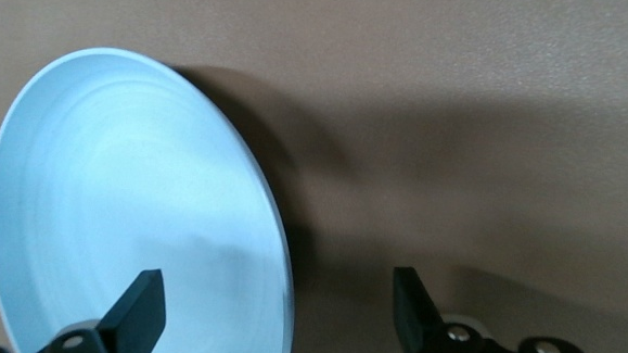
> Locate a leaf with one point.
no leaf in this image
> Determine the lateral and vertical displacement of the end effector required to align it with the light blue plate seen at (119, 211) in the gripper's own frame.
92 mm left, then 5 mm up
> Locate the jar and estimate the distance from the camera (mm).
no jar in this image
